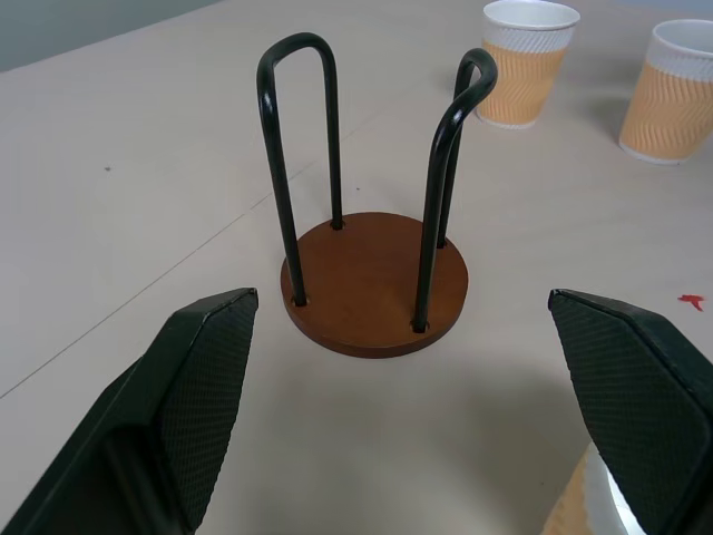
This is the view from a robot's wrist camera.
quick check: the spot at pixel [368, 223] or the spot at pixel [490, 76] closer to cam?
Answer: the spot at pixel [490, 76]
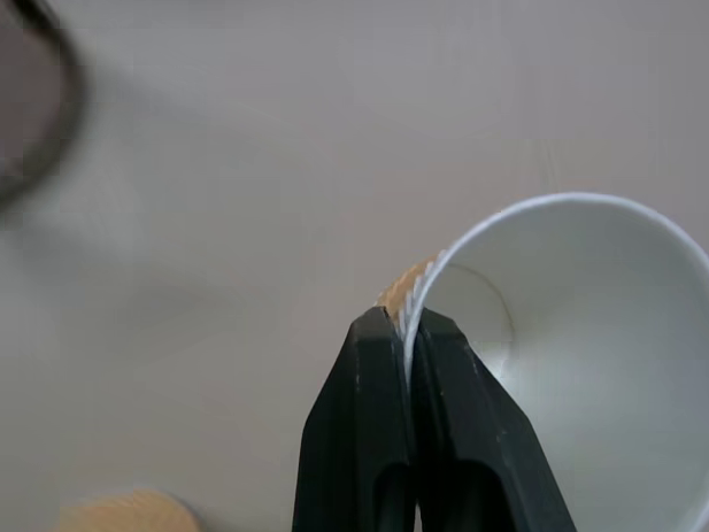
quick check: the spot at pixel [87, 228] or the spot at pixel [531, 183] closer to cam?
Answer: the spot at pixel [87, 228]
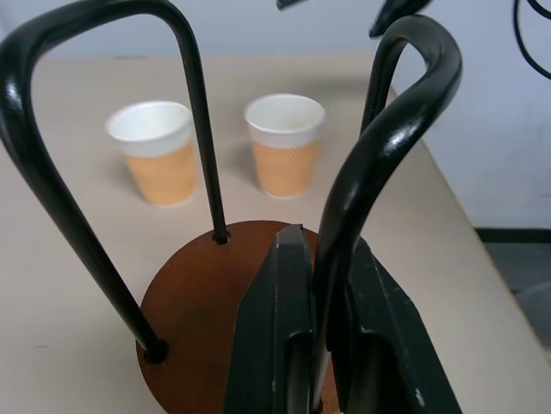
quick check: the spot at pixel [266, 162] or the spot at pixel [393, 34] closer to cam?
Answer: the spot at pixel [393, 34]
